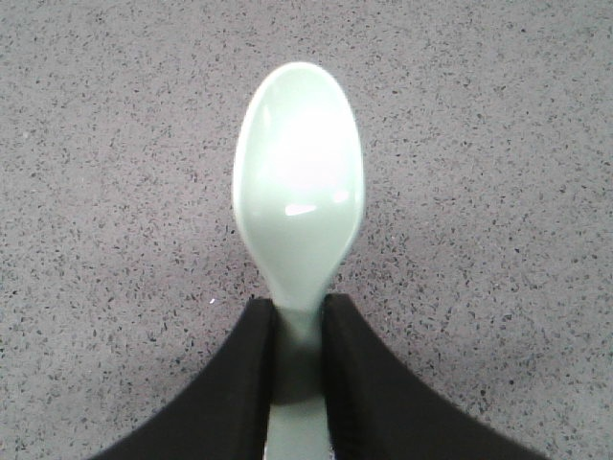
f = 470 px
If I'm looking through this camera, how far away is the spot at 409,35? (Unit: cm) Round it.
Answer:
31 cm.
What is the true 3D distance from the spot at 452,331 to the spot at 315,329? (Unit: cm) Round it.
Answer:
17 cm.
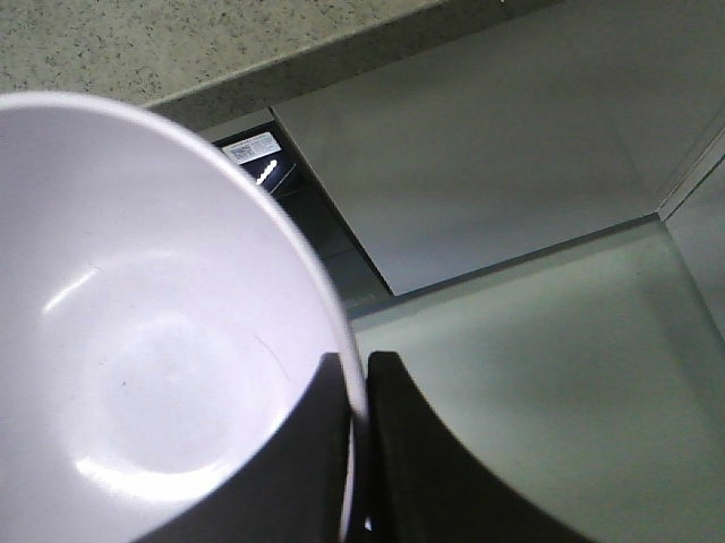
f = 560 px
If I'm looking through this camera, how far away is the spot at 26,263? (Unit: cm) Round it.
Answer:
15 cm.
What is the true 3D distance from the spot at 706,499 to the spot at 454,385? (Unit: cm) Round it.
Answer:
43 cm.
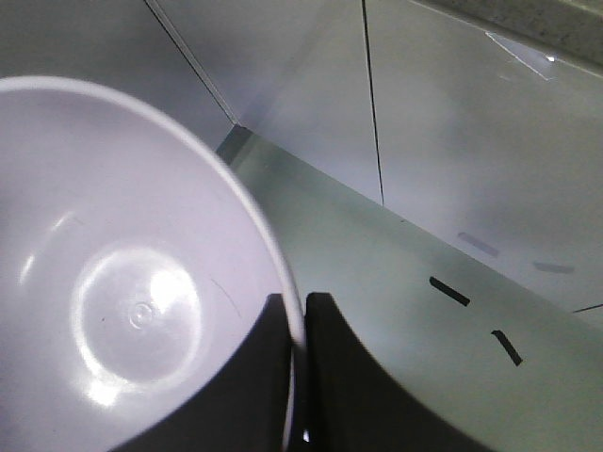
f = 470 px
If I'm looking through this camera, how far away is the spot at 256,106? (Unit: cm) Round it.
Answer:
91 cm.
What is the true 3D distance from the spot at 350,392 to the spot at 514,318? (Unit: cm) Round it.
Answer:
108 cm.
